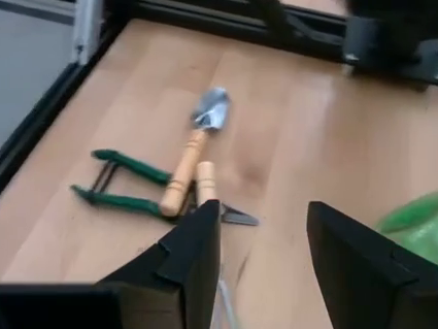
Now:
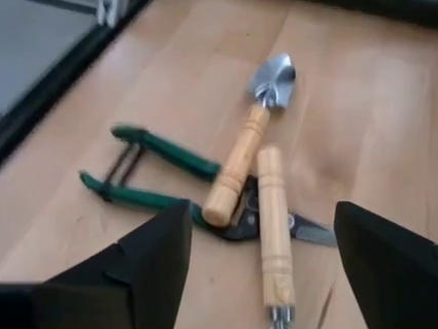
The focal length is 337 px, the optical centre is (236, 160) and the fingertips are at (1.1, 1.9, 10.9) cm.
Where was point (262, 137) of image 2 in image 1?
[201, 152]
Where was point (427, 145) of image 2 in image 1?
[320, 153]
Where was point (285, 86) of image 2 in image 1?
[219, 113]
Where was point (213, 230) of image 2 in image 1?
[166, 219]
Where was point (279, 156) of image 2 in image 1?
[213, 166]
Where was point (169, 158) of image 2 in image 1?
[135, 171]
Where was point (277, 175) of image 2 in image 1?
[211, 180]
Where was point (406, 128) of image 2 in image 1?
[307, 140]
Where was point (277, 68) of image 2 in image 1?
[213, 99]
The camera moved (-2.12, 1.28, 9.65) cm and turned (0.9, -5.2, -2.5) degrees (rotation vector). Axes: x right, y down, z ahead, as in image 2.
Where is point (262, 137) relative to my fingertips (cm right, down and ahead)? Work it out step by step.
In image 1: (201, 152)
Lens distortion: small
With the camera's turn undone = (201, 152) rotated by (-0.9, 5.2, 2.5) degrees = (232, 156)
Disparity in x = 232 - 262 = -30 px
Pixels from centre = 232 - 236 = -4 px
Depth = (focal length · move right - pixels from centre · move ahead) / disparity = (337 · (-2.12) - (-4) · 9.65) / (-30) = (-714.44 - (-38.6)) / (-30) = -675.84 / (-30) = 22.5 cm
Right of the camera = (x - centre x) · depth / focal length = (262 - 236) · 22.5 / 337 = 1.7 cm
Down from the camera = (y - centre y) · depth / focal length = (137 - 160) · 22.5 / 337 = -1.5 cm
From the fingertips = (right, down, depth) - fingertips = (1.7, -1.5, 22.5) - (1.1, 1.9, 10.9) = (0.6, -3.4, 11.6) cm
Would the fingertips close on that exact spot? no
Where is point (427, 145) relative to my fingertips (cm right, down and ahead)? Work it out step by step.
In image 1: (320, 153)
Lens distortion: small
With the camera's turn undone = (320, 153) rotated by (-0.9, 5.2, 2.5) degrees = (353, 163)
Disparity in x = 353 - 427 = -74 px
Pixels from centre = 353 - 236 = 117 px
Depth = (focal length · move right - pixels from centre · move ahead) / disparity = (337 · (-2.12) - 117 · 9.65) / (-74) = (-714.44 - 1129.05) / (-74) = -1843.49 / (-74) = 24.9 cm
Right of the camera = (x - centre x) · depth / focal length = (427 - 236) · 24.9 / 337 = 14.1 cm
Down from the camera = (y - centre y) · depth / focal length = (145 - 160) · 24.9 / 337 = -1.1 cm
From the fingertips = (right, down, depth) - fingertips = (14.1, -1.1, 24.9) - (1.1, 1.9, 10.9) = (13.0, -3.0, 14.0) cm
Would the fingertips close on that exact spot? no
